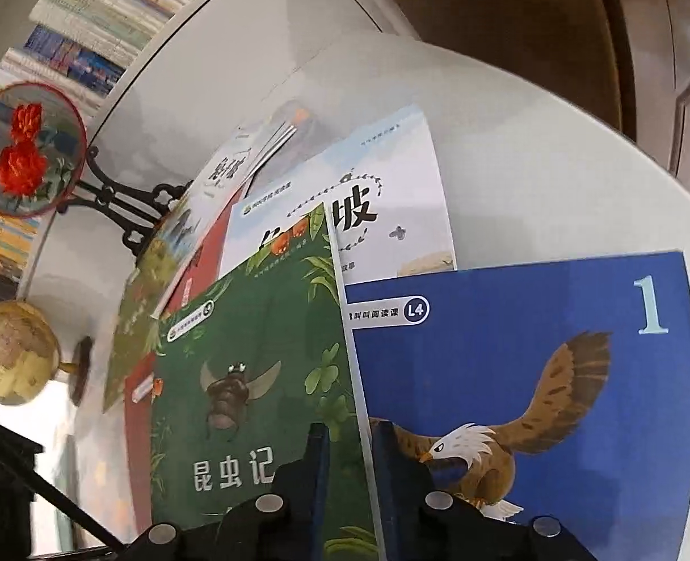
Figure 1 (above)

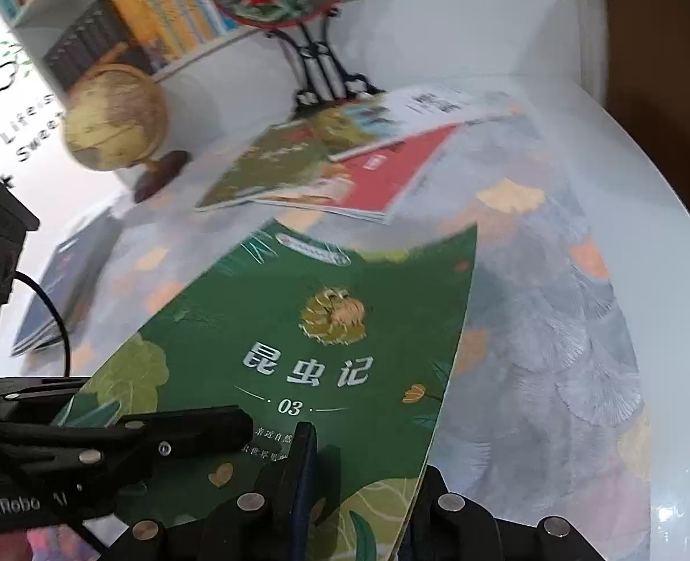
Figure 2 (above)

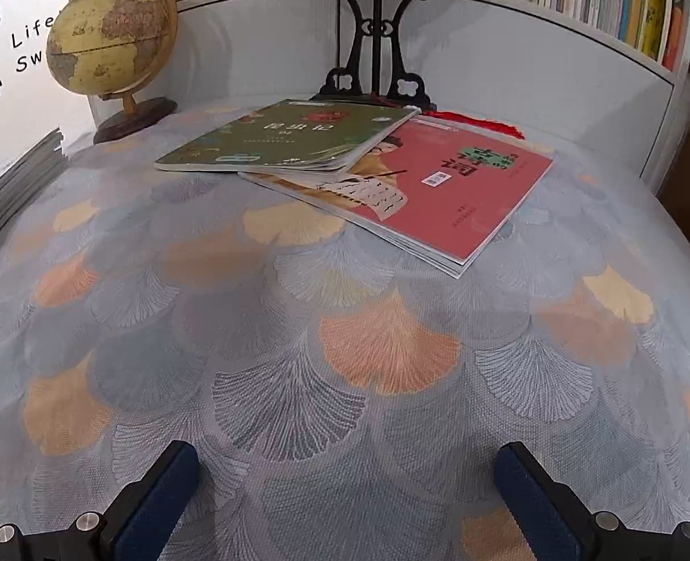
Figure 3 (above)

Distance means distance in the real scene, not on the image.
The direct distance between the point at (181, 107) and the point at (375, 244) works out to 0.47m.
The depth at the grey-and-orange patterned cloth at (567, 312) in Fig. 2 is 0.18m.
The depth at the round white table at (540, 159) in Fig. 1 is 0.16m.
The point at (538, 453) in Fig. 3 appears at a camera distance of 0.10m.
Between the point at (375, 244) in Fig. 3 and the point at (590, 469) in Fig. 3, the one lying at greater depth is the point at (375, 244) in Fig. 3.
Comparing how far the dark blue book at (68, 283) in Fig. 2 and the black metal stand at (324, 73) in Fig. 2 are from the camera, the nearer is the dark blue book.
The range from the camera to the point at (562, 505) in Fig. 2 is 0.12m.
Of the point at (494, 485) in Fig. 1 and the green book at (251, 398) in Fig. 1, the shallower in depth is the point at (494, 485) in Fig. 1.
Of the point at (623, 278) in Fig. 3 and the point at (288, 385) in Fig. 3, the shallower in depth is the point at (288, 385) in Fig. 3.
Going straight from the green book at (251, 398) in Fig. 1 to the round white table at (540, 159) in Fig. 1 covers 0.19m.
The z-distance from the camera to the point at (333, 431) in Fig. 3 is 0.11m.
